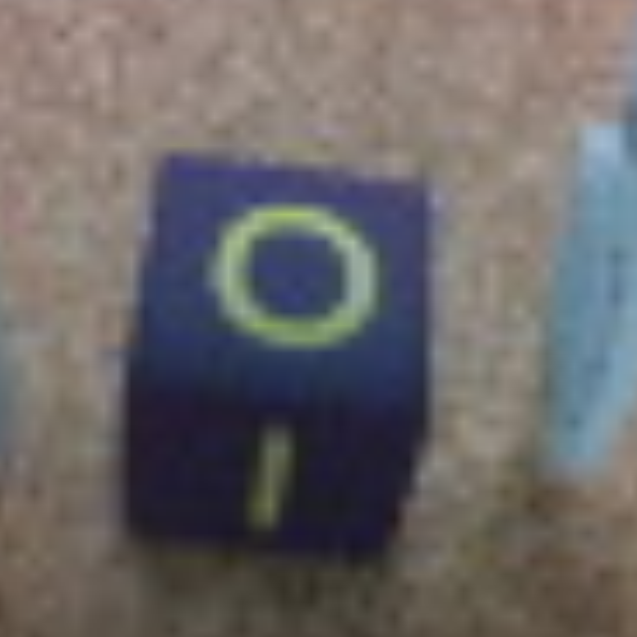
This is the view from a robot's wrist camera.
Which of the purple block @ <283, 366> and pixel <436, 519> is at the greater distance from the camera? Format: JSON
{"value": "pixel <436, 519>"}

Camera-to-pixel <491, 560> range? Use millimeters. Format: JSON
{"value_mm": 187}

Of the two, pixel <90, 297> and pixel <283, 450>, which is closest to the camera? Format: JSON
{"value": "pixel <283, 450>"}

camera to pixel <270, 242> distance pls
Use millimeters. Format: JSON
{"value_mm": 171}

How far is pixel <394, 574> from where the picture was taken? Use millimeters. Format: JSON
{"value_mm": 185}

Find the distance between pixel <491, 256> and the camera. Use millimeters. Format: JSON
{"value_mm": 222}

